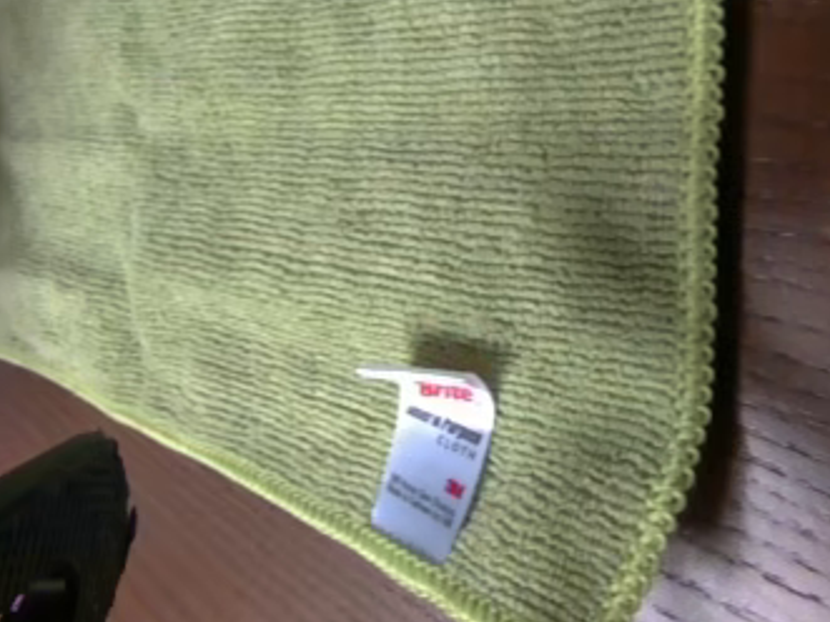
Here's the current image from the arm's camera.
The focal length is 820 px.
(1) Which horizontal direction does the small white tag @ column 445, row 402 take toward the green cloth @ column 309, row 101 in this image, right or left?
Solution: left
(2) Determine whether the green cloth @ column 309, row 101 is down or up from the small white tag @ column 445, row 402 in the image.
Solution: up
